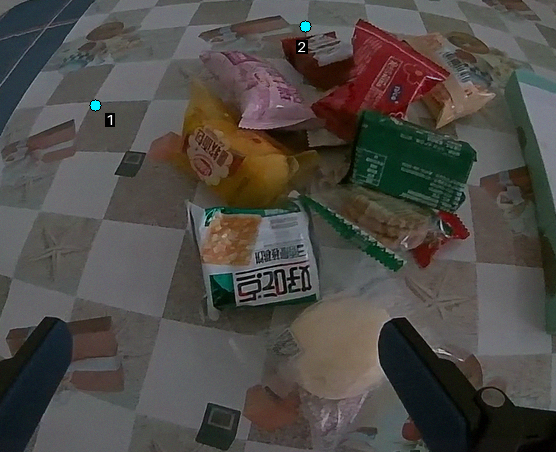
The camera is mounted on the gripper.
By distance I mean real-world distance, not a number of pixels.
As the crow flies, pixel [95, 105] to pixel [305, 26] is 0.227 m.
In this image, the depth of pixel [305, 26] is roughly 0.335 m.
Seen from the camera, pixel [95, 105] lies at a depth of 0.298 m.
